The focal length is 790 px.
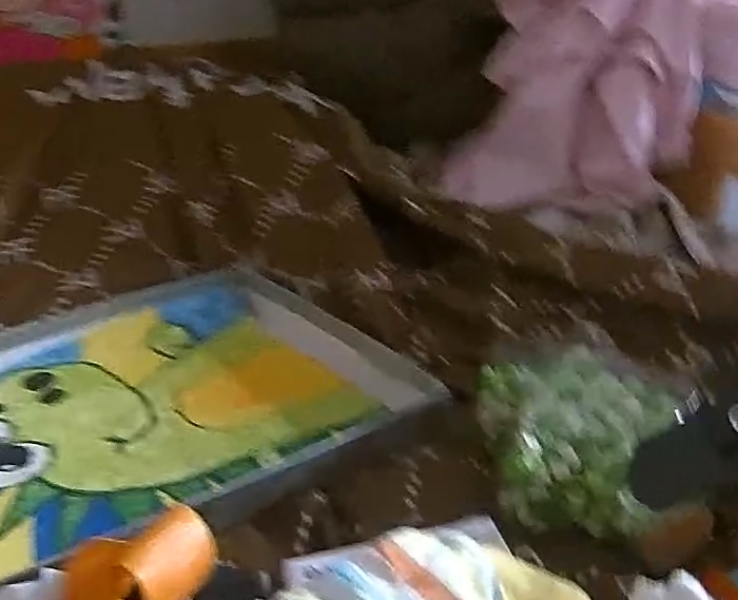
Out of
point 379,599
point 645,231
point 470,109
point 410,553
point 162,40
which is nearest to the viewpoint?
point 379,599

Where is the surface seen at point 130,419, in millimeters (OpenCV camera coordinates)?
(-161, 76, 511)

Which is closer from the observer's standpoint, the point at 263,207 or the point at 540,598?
the point at 540,598

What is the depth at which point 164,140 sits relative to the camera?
2.537ft

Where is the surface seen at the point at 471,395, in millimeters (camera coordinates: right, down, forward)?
(70, 65, 532)

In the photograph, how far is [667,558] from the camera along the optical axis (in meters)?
0.386

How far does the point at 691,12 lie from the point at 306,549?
61.1cm

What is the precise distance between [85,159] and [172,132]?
96 mm

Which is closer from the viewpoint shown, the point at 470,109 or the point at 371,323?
the point at 371,323

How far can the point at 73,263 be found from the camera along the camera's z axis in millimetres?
652

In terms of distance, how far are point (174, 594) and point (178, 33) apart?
113.8 cm

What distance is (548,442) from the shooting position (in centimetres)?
42.6

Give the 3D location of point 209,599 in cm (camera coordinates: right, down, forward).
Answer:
(-7.1, 12.8, 32.0)

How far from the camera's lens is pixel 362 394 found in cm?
55.0

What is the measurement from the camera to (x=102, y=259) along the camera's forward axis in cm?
66.5

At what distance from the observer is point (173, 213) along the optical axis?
720 millimetres

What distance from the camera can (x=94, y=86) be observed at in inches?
31.00

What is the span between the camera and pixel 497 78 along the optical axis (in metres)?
0.829

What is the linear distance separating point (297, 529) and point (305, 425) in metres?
0.110

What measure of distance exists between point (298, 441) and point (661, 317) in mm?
280

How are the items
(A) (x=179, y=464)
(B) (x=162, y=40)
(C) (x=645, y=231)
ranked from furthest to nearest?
1. (B) (x=162, y=40)
2. (C) (x=645, y=231)
3. (A) (x=179, y=464)

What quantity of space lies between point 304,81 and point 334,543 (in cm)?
73.6

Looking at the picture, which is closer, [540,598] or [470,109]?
[540,598]
